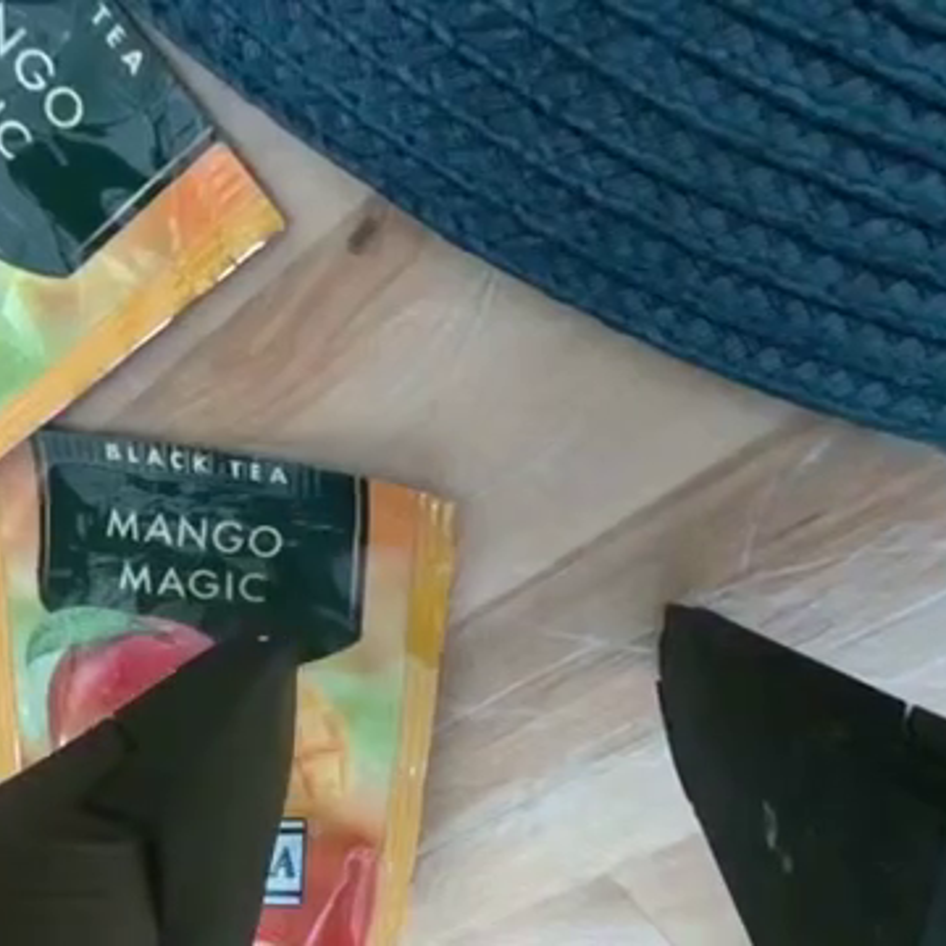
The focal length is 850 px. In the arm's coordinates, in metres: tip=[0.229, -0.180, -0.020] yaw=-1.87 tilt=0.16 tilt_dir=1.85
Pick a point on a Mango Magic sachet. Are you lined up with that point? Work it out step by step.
Mango Magic sachet: at (206, 563)
Where the gripper would land: (472, 630)
Gap right in the picture: about -0.030 m
Gap up in the picture: about 0.014 m
Picture right, in the arm's axes = (cos(yaw), sin(yaw)) = (cos(-1.87), sin(-1.87)) = (-0.295, -0.956)
Picture up, in the arm's axes = (-sin(yaw), cos(yaw)) = (0.956, -0.295)
Move = gap right * picture right + gap up * picture up = -0.030 * (-0.295, -0.956) + 0.014 * (0.956, -0.295) = (0.022, 0.025) m
New position = tip + move = (0.229, -0.180) + (0.022, 0.025) = (0.251, -0.155) m
Distance to move = sqrt(0.022^2 + 0.025^2) = 0.033 m
Lined up (within 0.02 m)? 0.033 >= 0.02, so no
